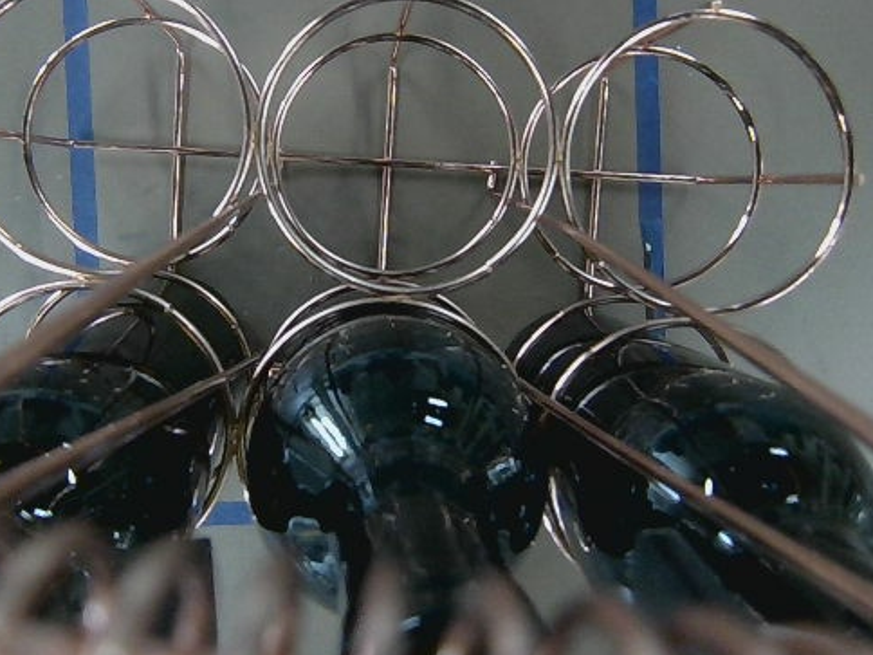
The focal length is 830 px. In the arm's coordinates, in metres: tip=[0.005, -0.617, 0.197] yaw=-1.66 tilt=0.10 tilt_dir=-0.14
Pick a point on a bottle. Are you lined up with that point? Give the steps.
Bottle: pixel (392, 428)
Where the gripper would land: (420, 566)
Error right in the picture ≈ -0.004 m
Error up in the picture ≈ 0.023 m
Picture right, in the arm's axes = (cos(yaw), sin(yaw)) = (cos(-1.66), sin(-1.66)) = (-0.089, -0.996)
Picture up, in the arm's axes = (-sin(yaw), cos(yaw)) = (0.996, -0.089)
Move = error right × picture right + error up × picture up = -0.004 × (-0.089, -0.996) + 0.023 × (0.996, -0.089) = (0.023, 0.002) m
New position = tip + move = (0.005, -0.617) + (0.023, 0.002) = (0.028, -0.615) m
Distance to move = √(0.023² + 0.002²) = 0.023 m
Lined up (within 0.02 m)? 0.023 ≥ 0.02, so no
